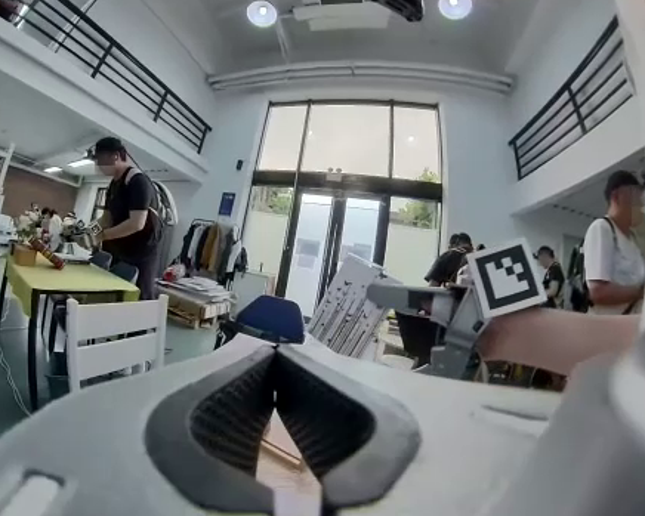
- true distance the spot at x=215, y=55 to the spot at x=132, y=113: 2.9 m
- the spot at x=74, y=191 camera depth: 3.8 m
- the spot at x=215, y=55 depth (from camera): 3.4 m
- the spot at x=132, y=113 distance from viewpoint: 2.0 m
